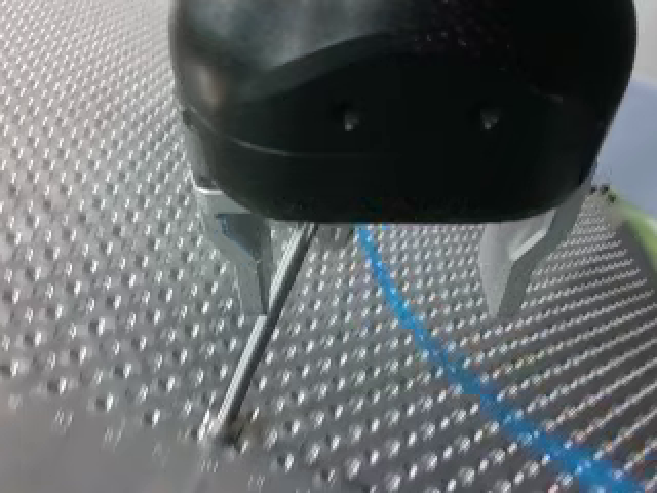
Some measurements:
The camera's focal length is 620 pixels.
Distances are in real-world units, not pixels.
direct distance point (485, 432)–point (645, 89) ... 1.154 metres.
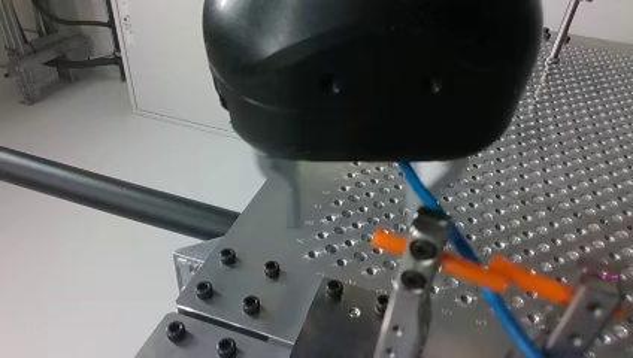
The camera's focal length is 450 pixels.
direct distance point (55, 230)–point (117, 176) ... 0.260 metres.
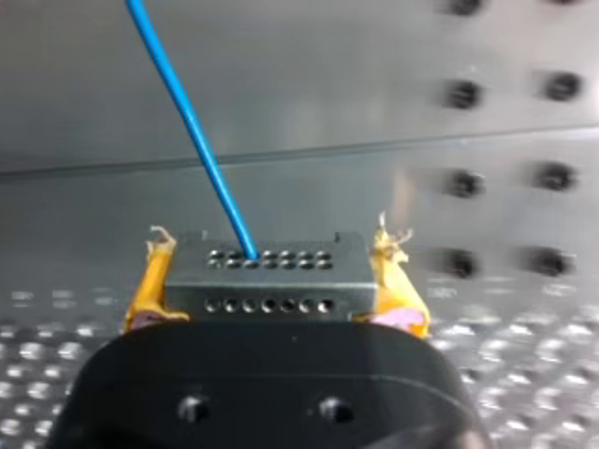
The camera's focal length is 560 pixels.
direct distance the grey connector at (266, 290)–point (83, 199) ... 0.149 metres.
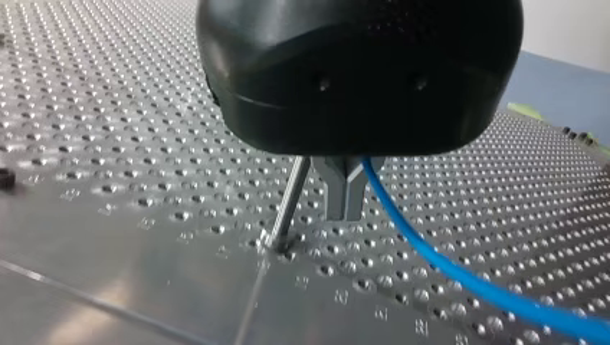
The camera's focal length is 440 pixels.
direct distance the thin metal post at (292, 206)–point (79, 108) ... 0.178 metres.
